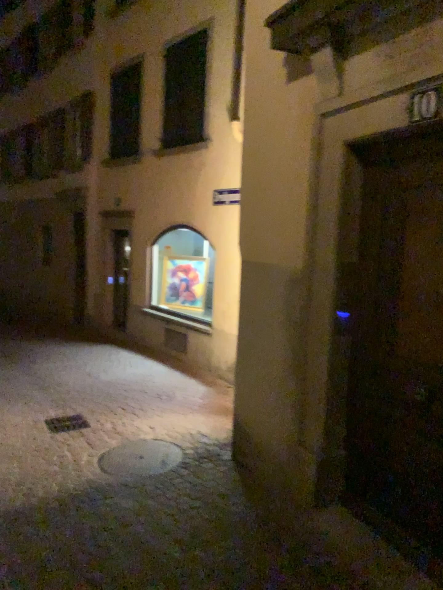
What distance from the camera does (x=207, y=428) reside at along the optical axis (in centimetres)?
489

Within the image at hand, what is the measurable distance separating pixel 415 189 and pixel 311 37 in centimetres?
118

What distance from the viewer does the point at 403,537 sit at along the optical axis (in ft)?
9.22

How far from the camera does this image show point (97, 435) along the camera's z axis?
4.69 meters

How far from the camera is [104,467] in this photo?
3.99m

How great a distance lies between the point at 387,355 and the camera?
9.65 feet

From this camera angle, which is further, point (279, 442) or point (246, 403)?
point (246, 403)

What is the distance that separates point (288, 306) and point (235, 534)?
149 centimetres

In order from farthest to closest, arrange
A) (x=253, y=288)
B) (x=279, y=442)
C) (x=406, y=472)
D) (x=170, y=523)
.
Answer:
(x=253, y=288) → (x=279, y=442) → (x=170, y=523) → (x=406, y=472)

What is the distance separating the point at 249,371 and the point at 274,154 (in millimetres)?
1702

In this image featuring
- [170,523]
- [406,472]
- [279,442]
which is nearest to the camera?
[406,472]

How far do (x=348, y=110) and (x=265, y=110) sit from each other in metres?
1.02

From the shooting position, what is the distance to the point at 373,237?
2969 mm

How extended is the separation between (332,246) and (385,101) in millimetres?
858

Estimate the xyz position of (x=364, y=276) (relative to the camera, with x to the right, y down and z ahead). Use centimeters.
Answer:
(87, -7, 301)

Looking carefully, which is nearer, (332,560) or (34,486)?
(332,560)

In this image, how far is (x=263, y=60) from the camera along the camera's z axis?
3.81m

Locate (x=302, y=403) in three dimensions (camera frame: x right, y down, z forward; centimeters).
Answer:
(55, 77, 331)

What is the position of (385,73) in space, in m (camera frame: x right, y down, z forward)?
(0.88, -1.14, 2.64)

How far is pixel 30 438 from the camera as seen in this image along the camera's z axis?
15.1 ft

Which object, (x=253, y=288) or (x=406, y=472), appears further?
(x=253, y=288)

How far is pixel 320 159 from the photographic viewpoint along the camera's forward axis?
3176mm

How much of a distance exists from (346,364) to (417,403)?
0.50m
